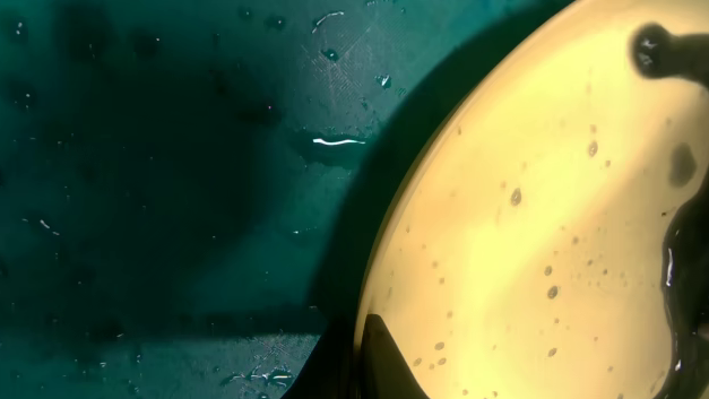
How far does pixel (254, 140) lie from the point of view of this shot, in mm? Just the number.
82
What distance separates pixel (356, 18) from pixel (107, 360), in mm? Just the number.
98
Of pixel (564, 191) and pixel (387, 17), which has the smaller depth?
pixel (387, 17)
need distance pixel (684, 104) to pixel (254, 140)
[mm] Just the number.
125
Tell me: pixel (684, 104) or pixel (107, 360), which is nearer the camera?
pixel (107, 360)
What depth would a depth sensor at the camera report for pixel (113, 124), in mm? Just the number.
74
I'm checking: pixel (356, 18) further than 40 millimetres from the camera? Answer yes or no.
Yes
